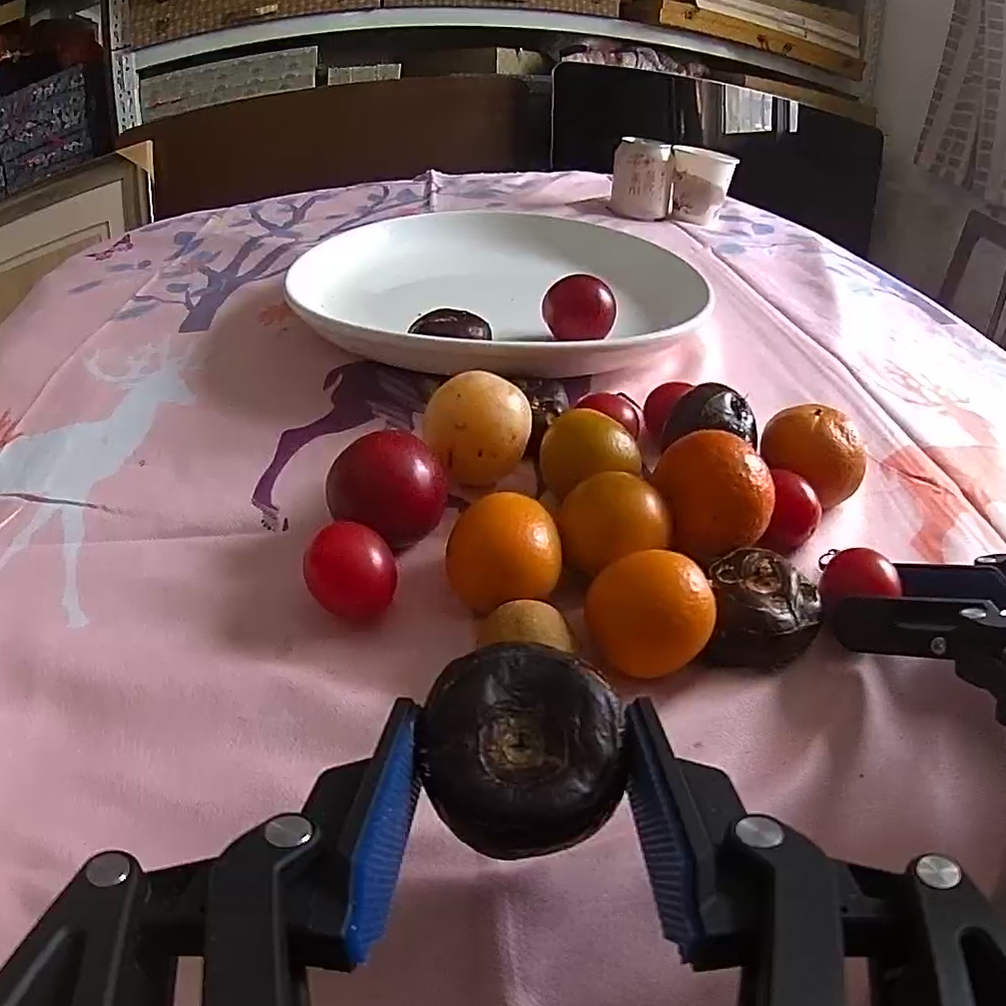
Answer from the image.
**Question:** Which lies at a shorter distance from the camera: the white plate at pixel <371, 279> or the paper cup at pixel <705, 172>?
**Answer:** the white plate

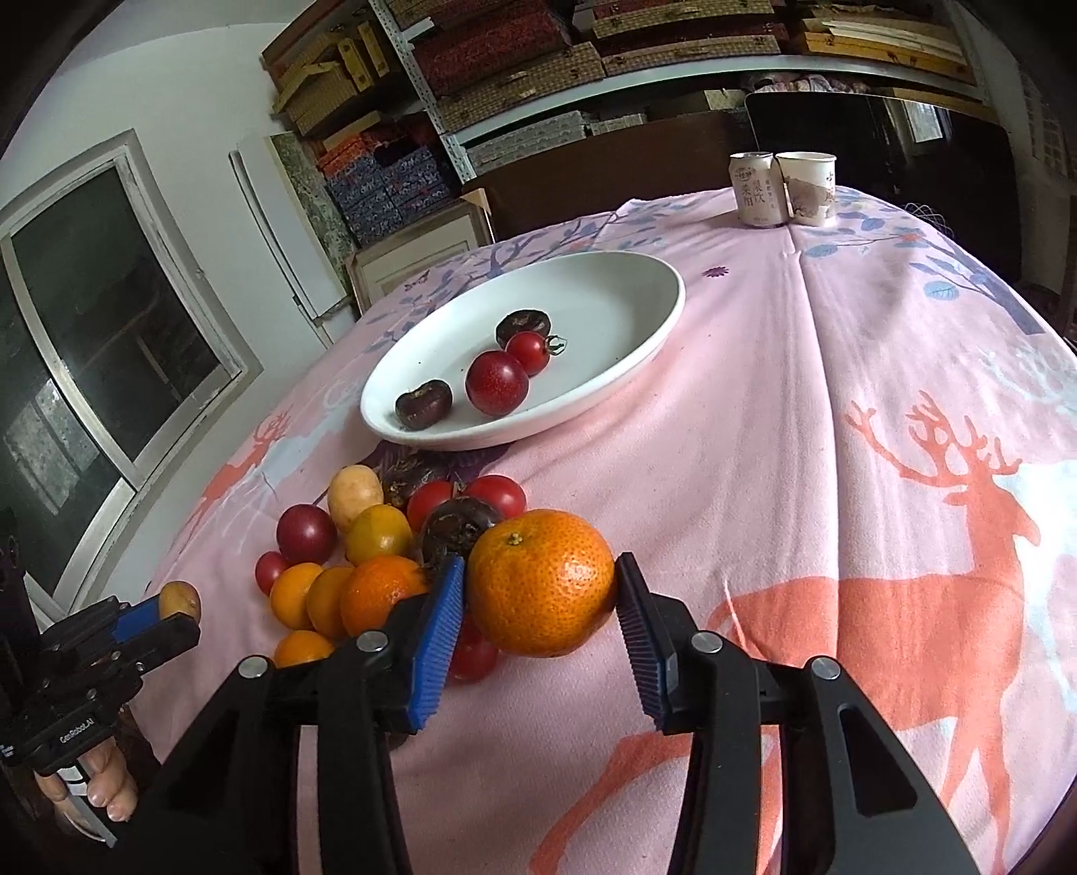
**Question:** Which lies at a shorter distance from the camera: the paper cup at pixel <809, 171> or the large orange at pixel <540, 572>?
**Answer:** the large orange

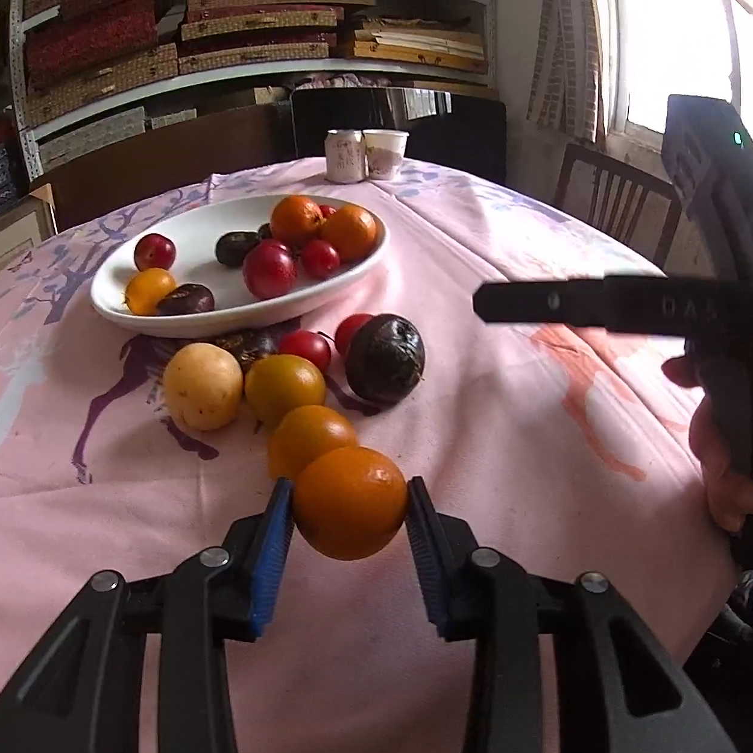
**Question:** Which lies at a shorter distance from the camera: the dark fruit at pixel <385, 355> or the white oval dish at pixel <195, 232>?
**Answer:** the dark fruit

